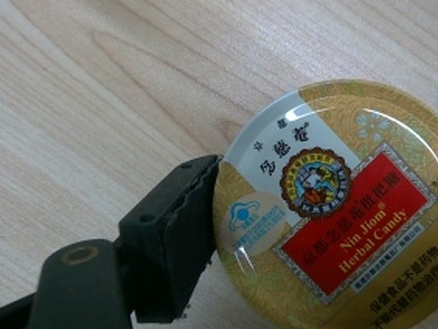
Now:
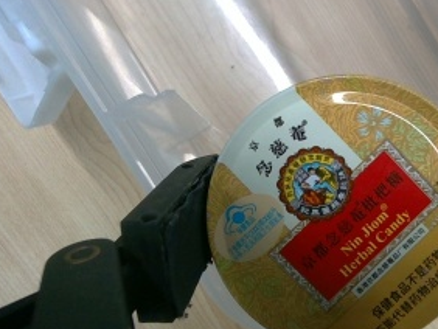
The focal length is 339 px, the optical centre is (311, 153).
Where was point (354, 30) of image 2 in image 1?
out of view
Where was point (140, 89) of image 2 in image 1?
out of view
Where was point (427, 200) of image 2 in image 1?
moved
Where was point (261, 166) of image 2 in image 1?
moved
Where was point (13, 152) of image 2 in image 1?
out of view
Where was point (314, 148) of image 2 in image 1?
moved
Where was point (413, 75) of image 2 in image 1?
out of view
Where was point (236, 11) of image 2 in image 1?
out of view
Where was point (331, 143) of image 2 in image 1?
moved
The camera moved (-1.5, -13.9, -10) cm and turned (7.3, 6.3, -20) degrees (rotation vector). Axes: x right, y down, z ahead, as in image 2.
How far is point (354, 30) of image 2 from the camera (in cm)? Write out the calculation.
Same point in image 1: out of view, so can't triangulate
Depth ≈ 22.4 cm
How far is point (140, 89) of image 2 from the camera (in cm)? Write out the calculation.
Same point in image 1: out of view, so can't triangulate
Depth ≈ 20.3 cm
